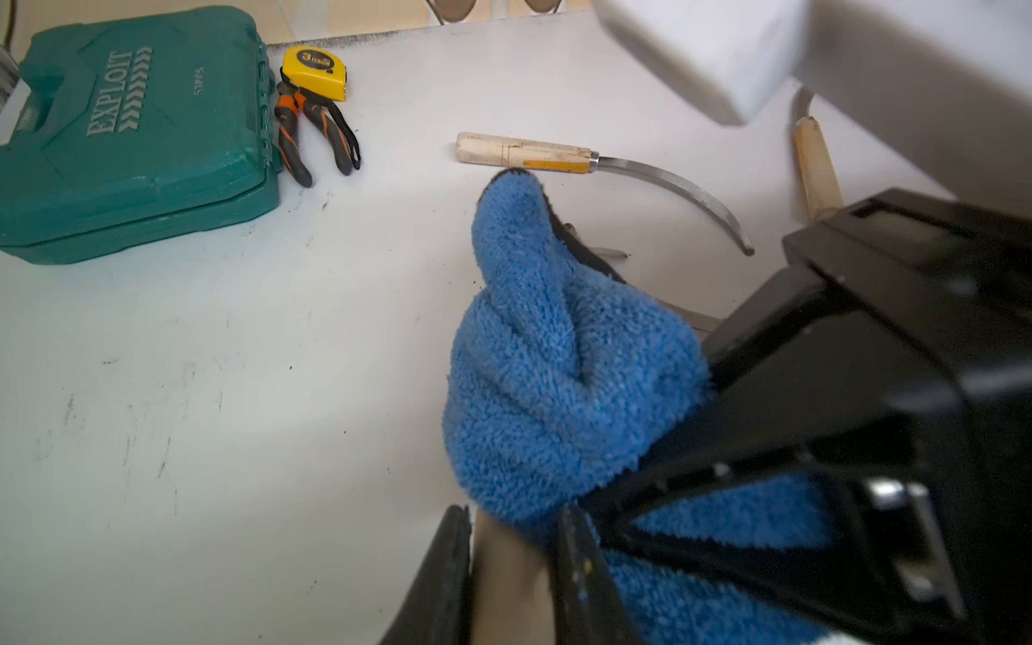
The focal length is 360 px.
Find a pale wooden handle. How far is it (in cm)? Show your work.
Pixel: (478, 149)
Edges: (456, 146), (590, 161)
Size in the image = √((590 − 456)² + (161 − 146)²) = 135 px
Physical size ≈ 12.8 cm
Depth = focal length × physical size / size in the image = 360 × 12.8 / 135 = 34.1 cm
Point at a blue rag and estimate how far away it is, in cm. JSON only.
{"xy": [582, 370], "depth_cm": 8.7}
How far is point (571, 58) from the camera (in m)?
0.45
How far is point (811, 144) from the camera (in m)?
0.36
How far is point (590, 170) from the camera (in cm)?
35.1
